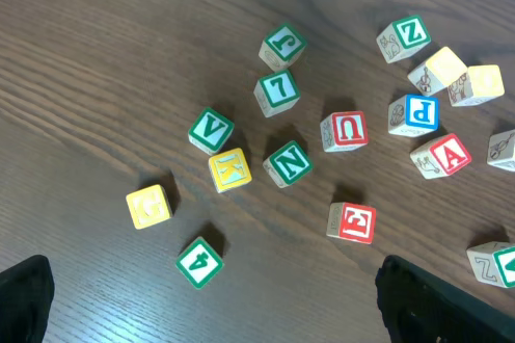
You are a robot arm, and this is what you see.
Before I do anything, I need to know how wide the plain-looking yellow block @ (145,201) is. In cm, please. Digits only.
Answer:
3.2
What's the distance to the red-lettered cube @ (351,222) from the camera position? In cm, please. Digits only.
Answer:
28.3
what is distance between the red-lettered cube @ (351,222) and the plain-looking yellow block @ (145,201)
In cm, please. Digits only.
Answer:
17.4
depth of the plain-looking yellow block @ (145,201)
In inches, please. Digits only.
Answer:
11.1
